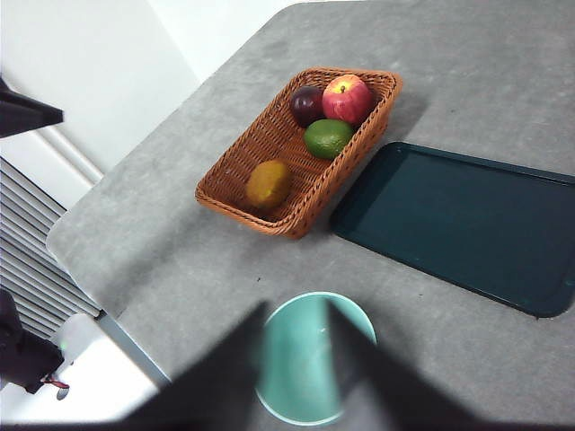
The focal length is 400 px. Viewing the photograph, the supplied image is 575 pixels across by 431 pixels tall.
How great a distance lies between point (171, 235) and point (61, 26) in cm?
100.8

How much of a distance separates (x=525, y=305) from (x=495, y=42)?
0.431 m

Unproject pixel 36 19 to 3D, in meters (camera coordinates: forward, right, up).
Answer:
(1.189, -0.760, 0.575)

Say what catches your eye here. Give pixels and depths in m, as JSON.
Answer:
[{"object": "dark tray", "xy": [468, 220], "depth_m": 0.444}, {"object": "empty bowl", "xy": [355, 314], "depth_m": 0.387}, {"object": "green fruit", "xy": [326, 138], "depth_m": 0.539}, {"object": "wicker basket", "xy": [235, 194], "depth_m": 0.607}, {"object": "golden oval fruit", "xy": [267, 182], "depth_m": 0.534}]

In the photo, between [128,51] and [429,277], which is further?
[128,51]

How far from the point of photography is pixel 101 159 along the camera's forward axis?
1478 mm

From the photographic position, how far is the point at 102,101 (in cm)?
141.0

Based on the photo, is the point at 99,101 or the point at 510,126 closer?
the point at 510,126

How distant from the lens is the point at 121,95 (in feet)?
4.739

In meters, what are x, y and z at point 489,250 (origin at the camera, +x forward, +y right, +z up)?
(0.415, 0.198, -0.036)

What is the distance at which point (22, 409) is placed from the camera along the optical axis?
52.3 centimetres

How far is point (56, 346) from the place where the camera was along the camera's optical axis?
0.561 metres

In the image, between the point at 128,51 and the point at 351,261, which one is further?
the point at 128,51

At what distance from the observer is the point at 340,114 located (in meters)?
0.553

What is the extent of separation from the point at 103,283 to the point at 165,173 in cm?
22.4

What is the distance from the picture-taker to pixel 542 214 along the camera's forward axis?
417 mm

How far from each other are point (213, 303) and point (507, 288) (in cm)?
33.4

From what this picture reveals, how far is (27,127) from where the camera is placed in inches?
11.76
